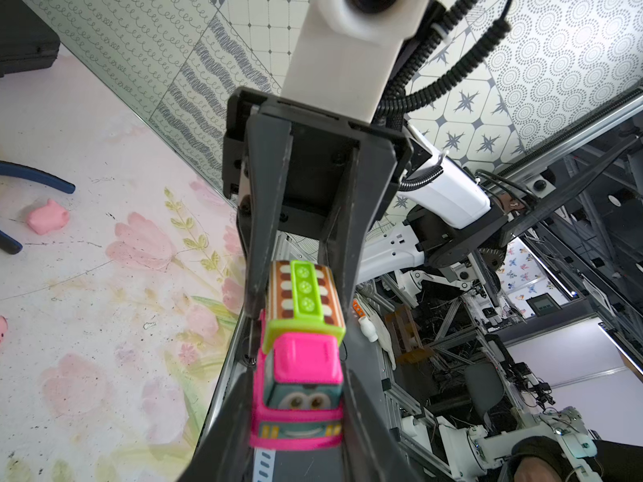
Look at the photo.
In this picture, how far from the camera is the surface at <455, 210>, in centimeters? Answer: I'd estimate 37.2 cm.
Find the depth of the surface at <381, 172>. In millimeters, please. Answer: I'd say 128 mm.
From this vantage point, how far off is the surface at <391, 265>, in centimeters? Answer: The depth is 44.8 cm.
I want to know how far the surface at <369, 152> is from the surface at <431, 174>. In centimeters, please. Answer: They're about 19.5 cm apart.
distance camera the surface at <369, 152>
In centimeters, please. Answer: Somewhere near 12.9 cm.
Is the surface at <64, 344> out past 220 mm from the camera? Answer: Yes
